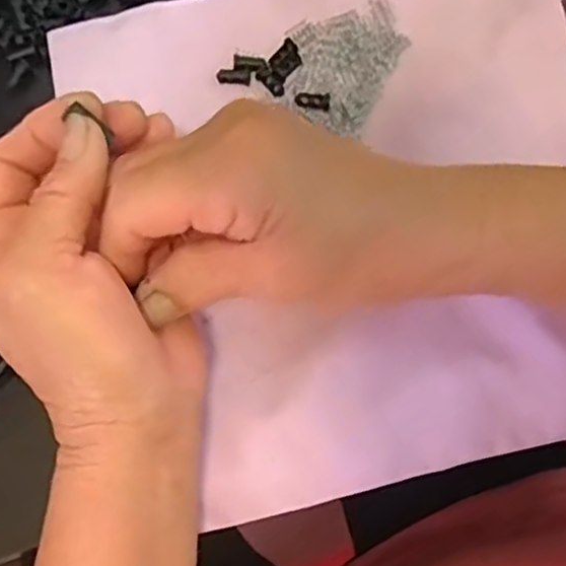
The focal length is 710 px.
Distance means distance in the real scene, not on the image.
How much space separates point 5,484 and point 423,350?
0.201 meters

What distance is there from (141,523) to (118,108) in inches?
6.28

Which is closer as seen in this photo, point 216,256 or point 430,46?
point 216,256

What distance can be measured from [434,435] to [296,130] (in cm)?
15.0

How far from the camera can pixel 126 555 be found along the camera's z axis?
0.240m

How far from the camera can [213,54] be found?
367 millimetres

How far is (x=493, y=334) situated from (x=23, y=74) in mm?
263

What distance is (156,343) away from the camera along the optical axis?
25.2 cm

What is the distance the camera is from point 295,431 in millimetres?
296

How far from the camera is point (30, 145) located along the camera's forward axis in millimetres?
273

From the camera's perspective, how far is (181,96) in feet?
1.199

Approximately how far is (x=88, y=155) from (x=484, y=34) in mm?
206

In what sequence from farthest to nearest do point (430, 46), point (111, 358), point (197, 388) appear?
point (430, 46)
point (197, 388)
point (111, 358)

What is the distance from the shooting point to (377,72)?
363 mm

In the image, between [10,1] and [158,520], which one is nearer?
[158,520]

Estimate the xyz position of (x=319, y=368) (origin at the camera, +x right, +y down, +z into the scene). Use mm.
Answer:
(16, 38, 303)

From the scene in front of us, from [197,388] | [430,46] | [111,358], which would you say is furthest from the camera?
[430,46]

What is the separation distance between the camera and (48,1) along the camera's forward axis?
381 mm

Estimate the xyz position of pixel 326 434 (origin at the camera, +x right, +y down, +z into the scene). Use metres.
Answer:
(0.018, 0.066, 0.297)

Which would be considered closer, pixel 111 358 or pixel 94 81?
pixel 111 358

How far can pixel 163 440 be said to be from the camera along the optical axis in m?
0.248

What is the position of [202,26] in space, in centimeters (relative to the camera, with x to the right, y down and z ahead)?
(-4.0, -12.6, 36.9)

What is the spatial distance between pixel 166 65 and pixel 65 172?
0.437 feet
